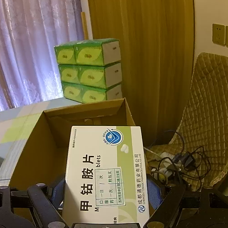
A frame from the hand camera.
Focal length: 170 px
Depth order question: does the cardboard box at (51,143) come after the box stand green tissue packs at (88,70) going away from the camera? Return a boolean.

false

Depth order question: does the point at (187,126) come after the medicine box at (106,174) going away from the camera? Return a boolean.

true

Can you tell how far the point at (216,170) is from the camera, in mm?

The point at (216,170) sits about 571 mm away.

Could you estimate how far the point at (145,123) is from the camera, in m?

Roughly 0.936 m from the viewpoint.

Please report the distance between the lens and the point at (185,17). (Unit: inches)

It's about 26.6 in away.

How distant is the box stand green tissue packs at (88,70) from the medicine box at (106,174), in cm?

Just about 51.1 cm.

